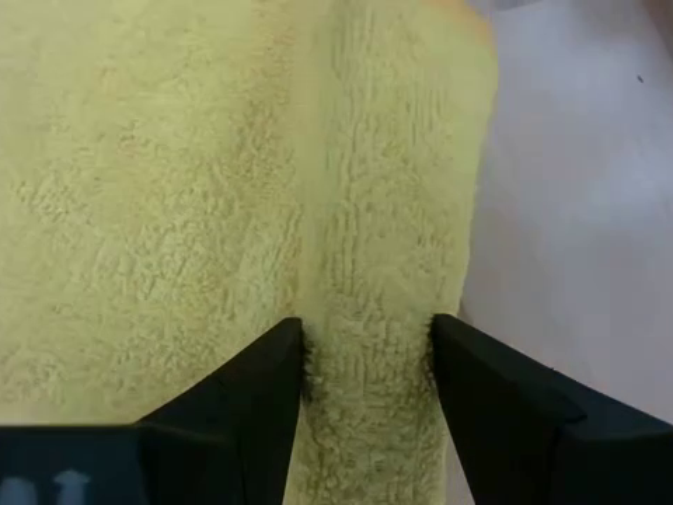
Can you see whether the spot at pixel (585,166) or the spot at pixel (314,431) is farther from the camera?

The spot at pixel (585,166).

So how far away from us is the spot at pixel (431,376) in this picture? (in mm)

112 mm.

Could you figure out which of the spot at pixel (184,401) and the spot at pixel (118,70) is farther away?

The spot at pixel (118,70).

